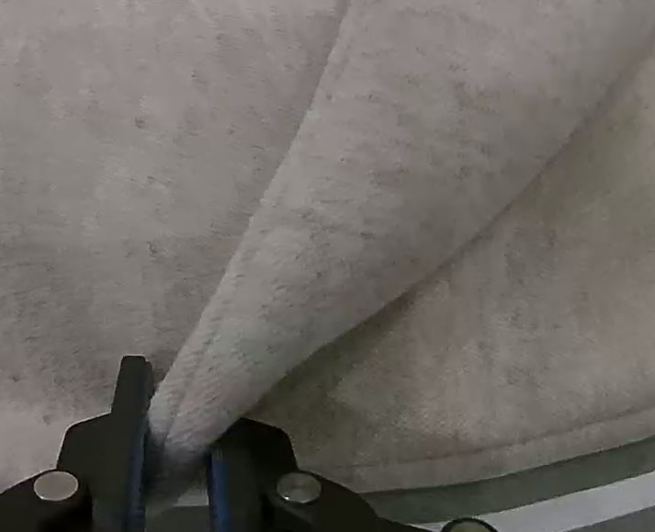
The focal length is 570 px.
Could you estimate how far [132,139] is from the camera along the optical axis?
4.88 inches

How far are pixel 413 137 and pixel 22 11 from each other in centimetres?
11.4

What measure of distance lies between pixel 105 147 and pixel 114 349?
0.159ft

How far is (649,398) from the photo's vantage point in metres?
0.11

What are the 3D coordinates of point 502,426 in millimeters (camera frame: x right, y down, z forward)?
(38, 33, 112)

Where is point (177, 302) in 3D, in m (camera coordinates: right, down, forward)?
(-0.032, 0.008, 0.117)

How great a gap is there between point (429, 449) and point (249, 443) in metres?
0.04

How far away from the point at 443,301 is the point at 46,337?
90mm

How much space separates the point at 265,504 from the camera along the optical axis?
79 millimetres

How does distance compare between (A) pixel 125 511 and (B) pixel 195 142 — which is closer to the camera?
(A) pixel 125 511

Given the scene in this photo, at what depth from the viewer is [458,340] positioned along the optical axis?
0.385 ft

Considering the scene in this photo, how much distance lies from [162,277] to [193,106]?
0.04 m

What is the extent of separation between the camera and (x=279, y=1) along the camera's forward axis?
4.90 inches

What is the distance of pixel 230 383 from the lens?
0.10 metres

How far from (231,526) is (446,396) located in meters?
0.06

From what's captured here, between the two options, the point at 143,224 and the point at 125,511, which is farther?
the point at 143,224

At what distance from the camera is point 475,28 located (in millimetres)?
110

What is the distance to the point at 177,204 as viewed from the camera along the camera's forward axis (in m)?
0.12

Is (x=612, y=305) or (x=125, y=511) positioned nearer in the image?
(x=125, y=511)

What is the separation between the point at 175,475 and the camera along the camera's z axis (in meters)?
0.09

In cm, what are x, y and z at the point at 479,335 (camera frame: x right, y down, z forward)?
(3.3, 1.5, 11.7)
